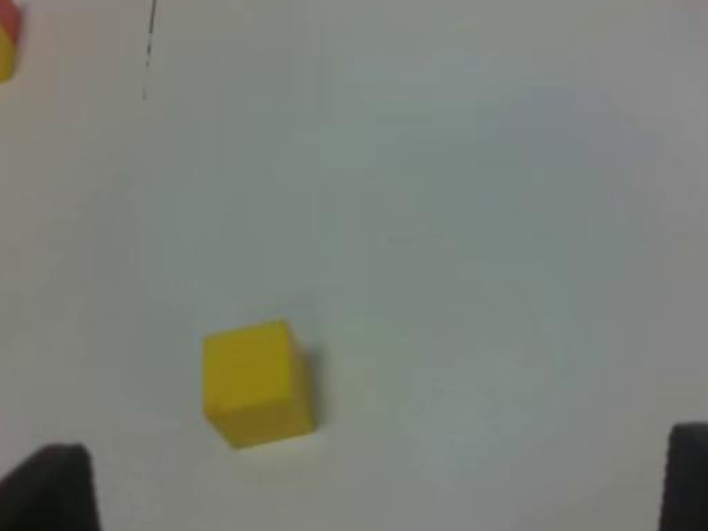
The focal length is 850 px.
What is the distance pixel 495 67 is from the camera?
1.765ft

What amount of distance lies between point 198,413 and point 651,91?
1.035 ft

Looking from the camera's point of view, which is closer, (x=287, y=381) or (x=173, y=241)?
(x=287, y=381)

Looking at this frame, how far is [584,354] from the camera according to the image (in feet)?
1.339

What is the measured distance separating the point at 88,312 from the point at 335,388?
5.92 inches

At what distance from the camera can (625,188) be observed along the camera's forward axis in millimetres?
461

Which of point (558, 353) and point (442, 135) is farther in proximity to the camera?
point (442, 135)

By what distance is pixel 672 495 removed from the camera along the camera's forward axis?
118 millimetres

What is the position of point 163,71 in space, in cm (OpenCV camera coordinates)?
(-13.3, -13.5, 59.2)

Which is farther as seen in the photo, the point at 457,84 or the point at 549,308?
the point at 457,84

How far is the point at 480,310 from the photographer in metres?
0.433

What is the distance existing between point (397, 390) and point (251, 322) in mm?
90

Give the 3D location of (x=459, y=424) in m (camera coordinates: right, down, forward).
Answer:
(0.049, 0.074, 0.398)

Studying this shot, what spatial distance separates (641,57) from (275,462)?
1.067 feet

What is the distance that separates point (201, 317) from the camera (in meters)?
0.458

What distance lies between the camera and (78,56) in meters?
0.618

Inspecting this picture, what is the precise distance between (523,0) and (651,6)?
0.267ft

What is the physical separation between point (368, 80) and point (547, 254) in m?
0.183

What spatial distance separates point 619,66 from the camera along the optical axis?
0.518 meters

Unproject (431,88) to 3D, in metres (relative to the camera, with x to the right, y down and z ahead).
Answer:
(0.049, -0.112, 0.538)

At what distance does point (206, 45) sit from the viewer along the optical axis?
604 millimetres
